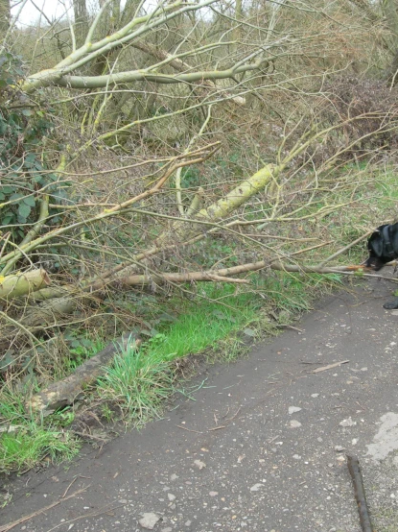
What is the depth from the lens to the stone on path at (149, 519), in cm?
310.1
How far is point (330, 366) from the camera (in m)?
4.54
